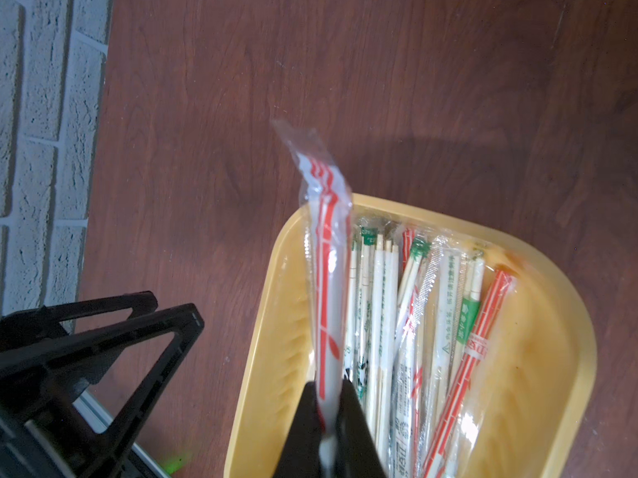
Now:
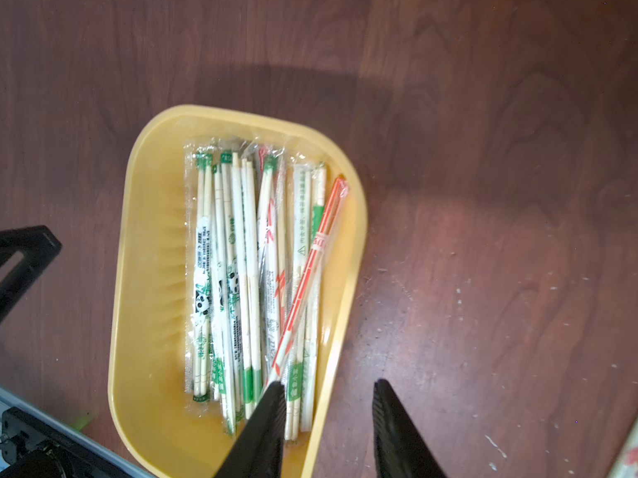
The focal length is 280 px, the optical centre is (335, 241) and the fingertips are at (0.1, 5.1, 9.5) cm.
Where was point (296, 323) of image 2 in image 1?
[448, 445]
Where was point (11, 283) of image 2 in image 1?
[164, 367]
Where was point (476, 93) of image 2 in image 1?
out of view
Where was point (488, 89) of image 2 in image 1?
out of view
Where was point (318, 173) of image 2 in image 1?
[475, 263]
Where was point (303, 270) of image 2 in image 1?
[447, 374]
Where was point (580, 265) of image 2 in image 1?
out of view
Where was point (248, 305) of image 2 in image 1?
[377, 400]
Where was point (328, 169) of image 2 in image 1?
[486, 258]
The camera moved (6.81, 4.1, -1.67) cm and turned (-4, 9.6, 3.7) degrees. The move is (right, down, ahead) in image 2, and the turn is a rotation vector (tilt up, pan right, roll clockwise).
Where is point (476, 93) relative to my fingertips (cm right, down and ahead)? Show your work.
Same point in image 1: out of view, so can't triangulate
Estimated depth ≈ 18.0 cm
Right of the camera ≈ 9.0 cm
Down from the camera ≈ -8.9 cm
From the fingertips = (right, down, depth) − fingertips = (9.0, -8.9, 18.0) − (0.1, 5.1, 9.5) = (8.9, -14.0, 8.5) cm
Would closing now pinch that exact spot? no
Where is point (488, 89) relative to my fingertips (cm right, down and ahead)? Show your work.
Same point in image 1: out of view, so can't triangulate
Estimated depth ≈ 17.8 cm
Right of the camera ≈ 9.7 cm
Down from the camera ≈ -9.0 cm
From the fingertips = (right, down, depth) − fingertips = (9.7, -9.0, 17.8) − (0.1, 5.1, 9.5) = (9.6, -14.1, 8.3) cm
Would closing now pinch that exact spot? no
